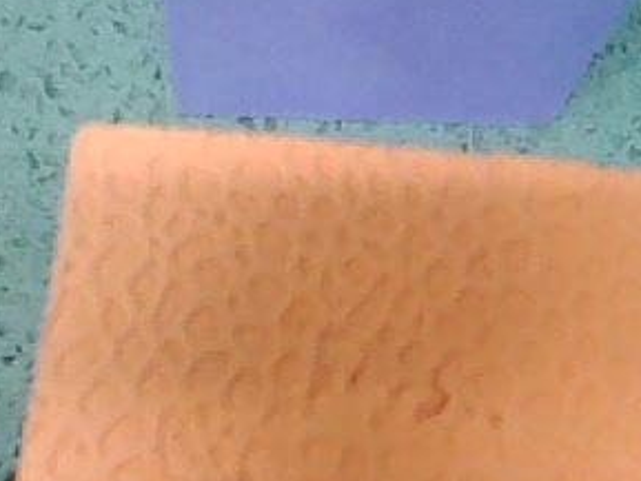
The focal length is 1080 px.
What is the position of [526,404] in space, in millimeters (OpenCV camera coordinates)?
(18, 14, 92)

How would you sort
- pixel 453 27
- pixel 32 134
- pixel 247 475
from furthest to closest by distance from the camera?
1. pixel 32 134
2. pixel 453 27
3. pixel 247 475

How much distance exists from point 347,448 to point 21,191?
0.092 m

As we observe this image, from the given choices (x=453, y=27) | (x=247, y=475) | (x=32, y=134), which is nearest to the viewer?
(x=247, y=475)

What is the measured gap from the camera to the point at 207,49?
154mm

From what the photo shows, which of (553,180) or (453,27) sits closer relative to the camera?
(553,180)

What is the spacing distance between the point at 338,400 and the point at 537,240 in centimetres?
2.3

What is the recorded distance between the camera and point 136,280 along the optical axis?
9.5 cm

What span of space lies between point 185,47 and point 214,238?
0.065 m

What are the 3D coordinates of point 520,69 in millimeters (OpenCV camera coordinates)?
(29, -25, 159)

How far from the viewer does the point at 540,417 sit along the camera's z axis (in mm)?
92

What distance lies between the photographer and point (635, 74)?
0.180 metres

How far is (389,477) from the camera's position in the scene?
3.55 inches

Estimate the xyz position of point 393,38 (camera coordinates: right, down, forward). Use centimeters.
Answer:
(1.0, -2.8, 15.1)

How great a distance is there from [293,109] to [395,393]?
3.39 inches

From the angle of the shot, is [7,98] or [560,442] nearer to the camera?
[560,442]

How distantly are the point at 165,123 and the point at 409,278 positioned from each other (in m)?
0.086

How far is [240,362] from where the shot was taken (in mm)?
93

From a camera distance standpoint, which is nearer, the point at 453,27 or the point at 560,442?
the point at 560,442

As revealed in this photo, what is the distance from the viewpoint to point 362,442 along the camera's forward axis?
0.091 m

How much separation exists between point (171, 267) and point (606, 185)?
0.040m

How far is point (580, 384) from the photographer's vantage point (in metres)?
0.093

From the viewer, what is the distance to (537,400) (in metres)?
0.092
